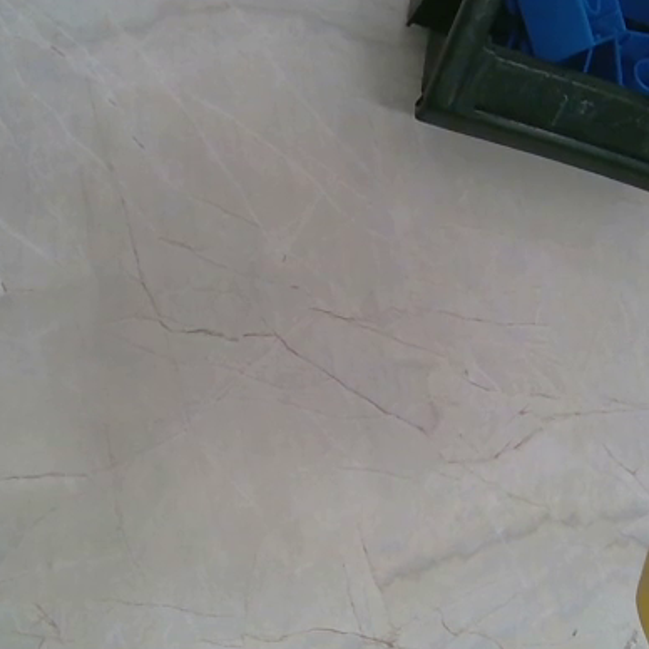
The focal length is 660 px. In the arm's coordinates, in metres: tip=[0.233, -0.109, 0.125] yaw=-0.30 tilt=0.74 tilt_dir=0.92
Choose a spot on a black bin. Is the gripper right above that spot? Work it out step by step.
Black bin: at (582, 101)
Where the gripper would land: (197, 527)
Offset right in the image ~ 0.109 m
Offset up in the image ~ 0.130 m
Image right, in the arm's axes = (cos(yaw), sin(yaw)) = (cos(-0.30), sin(-0.30)) = (0.955, -0.296)
Image up, in the arm's axes = (-sin(yaw), cos(yaw)) = (0.296, 0.955)
Move = offset right * image right + offset up * image up = 0.109 * (0.955, -0.296) + 0.130 * (0.296, 0.955) = (0.143, 0.092) m
New position = tip + move = (0.233, -0.109) + (0.143, 0.092) = (0.376, -0.017) m
Length of the move = sqrt(0.143**2 + 0.092**2) = 0.170 m
Lined up (within 0.02 m)? 0.170 >= 0.02, so no
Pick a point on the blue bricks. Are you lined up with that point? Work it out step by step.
Blue bricks: at (566, 0)
Where the gripper would land: (197, 527)
Offset right in the image ~ 0.102 m
Offset up in the image ~ 0.160 m
Image right, in the arm's axes = (cos(yaw), sin(yaw)) = (cos(-0.30), sin(-0.30)) = (0.955, -0.296)
Image up, in the arm's axes = (-sin(yaw), cos(yaw)) = (0.296, 0.955)
Move = offset right * image right + offset up * image up = 0.102 * (0.955, -0.296) + 0.160 * (0.296, 0.955) = (0.145, 0.123) m
New position = tip + move = (0.233, -0.109) + (0.145, 0.123) = (0.378, 0.014) m
Length of the move = sqrt(0.145**2 + 0.123**2) = 0.190 m
Lined up (within 0.02 m)? 0.190 >= 0.02, so no
